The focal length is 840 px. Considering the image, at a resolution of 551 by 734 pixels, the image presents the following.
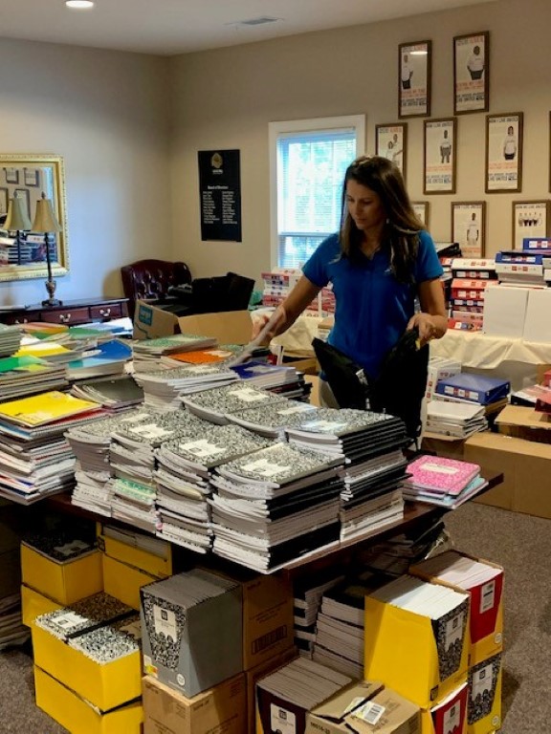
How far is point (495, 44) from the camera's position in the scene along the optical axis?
5461 mm

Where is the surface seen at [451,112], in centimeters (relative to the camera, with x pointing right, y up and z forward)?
(121, 175, 573)

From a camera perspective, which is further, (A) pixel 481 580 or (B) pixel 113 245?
(B) pixel 113 245

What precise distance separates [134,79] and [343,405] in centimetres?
544

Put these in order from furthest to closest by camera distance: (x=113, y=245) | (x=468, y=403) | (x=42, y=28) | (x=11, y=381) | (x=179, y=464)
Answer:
1. (x=113, y=245)
2. (x=42, y=28)
3. (x=468, y=403)
4. (x=11, y=381)
5. (x=179, y=464)

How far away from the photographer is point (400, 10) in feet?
18.4

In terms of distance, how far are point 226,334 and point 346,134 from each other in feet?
9.80

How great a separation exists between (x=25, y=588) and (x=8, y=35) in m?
4.96

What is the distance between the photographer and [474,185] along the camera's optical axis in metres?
5.73

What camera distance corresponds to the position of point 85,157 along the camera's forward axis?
22.8 ft

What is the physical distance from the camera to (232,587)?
82.0 inches

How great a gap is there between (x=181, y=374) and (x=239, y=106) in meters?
4.96

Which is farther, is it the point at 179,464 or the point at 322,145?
the point at 322,145

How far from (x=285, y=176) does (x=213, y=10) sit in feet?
5.23

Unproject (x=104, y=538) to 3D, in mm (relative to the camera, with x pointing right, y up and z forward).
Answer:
(-510, -513, 2500)

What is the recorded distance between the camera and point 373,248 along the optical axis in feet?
8.75

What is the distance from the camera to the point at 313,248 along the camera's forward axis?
22.2ft

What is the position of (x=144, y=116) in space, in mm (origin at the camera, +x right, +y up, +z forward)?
(-1151, 2213, 7375)

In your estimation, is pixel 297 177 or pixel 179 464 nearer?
pixel 179 464

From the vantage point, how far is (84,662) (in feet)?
7.33

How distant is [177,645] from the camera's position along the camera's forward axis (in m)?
2.03

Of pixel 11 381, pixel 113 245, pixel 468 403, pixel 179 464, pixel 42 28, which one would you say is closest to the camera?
pixel 179 464

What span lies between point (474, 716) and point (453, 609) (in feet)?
1.42
